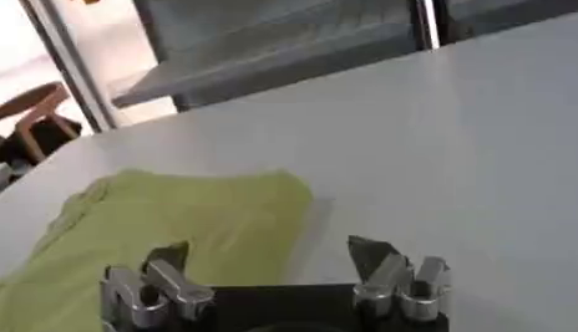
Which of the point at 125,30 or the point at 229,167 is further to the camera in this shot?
the point at 125,30

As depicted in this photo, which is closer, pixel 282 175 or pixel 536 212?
pixel 536 212

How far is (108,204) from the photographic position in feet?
1.378

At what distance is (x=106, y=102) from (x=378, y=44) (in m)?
1.467

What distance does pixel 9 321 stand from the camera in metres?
0.303

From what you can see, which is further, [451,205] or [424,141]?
[424,141]

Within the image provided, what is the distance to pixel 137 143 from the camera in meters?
0.593

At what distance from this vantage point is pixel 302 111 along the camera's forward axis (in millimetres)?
485

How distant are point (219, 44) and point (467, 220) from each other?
1.247 meters

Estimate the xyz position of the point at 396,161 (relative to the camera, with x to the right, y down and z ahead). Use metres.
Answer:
(0.085, -0.004, 0.333)

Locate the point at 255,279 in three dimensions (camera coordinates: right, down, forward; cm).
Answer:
(-2.2, 7.3, 26.7)

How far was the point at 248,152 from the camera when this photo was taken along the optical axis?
1.442ft

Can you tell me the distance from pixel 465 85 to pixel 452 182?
0.157 m

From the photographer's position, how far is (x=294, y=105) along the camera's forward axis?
1.683ft

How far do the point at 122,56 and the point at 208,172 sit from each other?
65.48 inches

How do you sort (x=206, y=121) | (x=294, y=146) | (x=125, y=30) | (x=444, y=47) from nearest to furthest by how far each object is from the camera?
(x=294, y=146) → (x=444, y=47) → (x=206, y=121) → (x=125, y=30)

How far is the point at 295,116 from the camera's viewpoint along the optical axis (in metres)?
0.480

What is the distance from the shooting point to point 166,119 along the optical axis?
2.107ft

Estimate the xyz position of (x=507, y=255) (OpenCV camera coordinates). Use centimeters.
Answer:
(11.5, 4.7, 22.4)

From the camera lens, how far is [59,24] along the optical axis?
191.0cm

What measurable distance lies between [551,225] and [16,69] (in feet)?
8.439

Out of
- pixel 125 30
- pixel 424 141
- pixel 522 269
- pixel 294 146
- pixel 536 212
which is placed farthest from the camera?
pixel 125 30

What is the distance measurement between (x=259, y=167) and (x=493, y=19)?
43.03 inches
